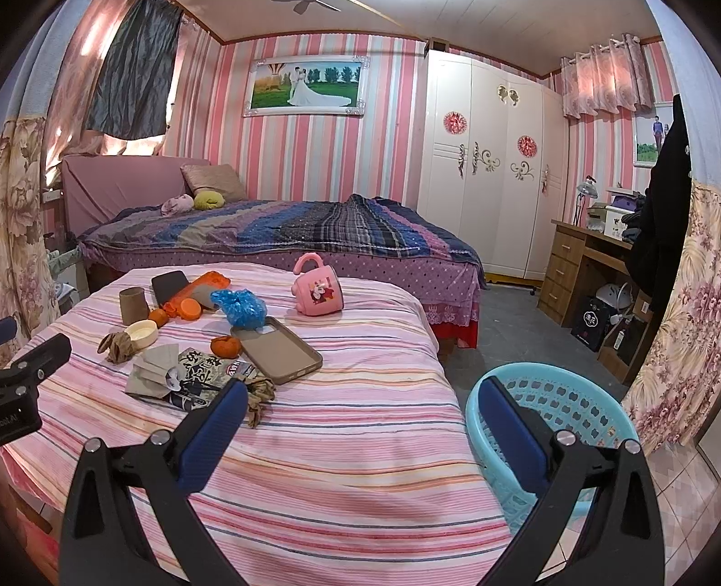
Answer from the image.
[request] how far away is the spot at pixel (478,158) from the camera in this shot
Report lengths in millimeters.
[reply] It's about 2128 mm away.
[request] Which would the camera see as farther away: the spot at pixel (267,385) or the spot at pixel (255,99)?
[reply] the spot at pixel (255,99)
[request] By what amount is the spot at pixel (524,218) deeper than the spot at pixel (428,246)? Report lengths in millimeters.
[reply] It's 1240 mm deeper.
